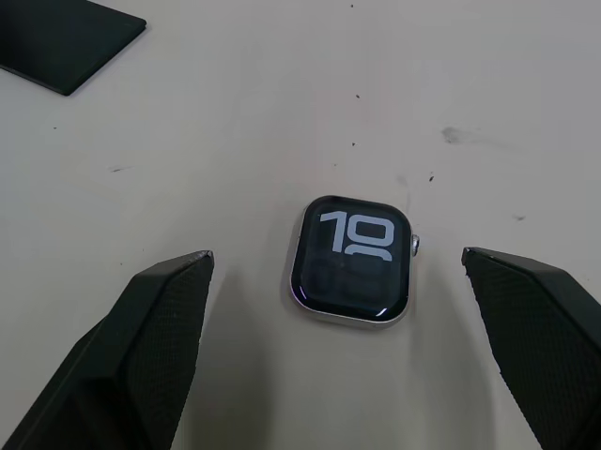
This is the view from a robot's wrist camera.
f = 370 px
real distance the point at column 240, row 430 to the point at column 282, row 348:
2.3 centimetres
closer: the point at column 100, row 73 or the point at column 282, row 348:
the point at column 282, row 348
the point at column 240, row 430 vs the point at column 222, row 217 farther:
the point at column 222, row 217
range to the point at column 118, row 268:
11.5 centimetres
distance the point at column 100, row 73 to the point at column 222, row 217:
10.1 centimetres
